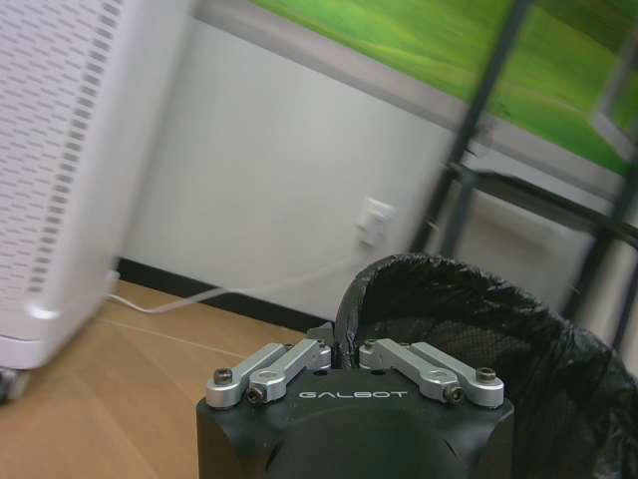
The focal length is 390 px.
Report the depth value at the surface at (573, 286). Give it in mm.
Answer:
approx. 1121 mm
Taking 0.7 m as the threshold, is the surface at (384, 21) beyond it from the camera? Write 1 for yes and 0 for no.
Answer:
1
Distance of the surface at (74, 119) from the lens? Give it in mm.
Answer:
approx. 475 mm
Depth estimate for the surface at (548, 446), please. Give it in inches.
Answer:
approx. 10.5 in
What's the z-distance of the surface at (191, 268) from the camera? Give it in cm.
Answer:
approx. 107.0 cm
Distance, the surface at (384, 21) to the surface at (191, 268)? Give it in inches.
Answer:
approx. 32.4 in
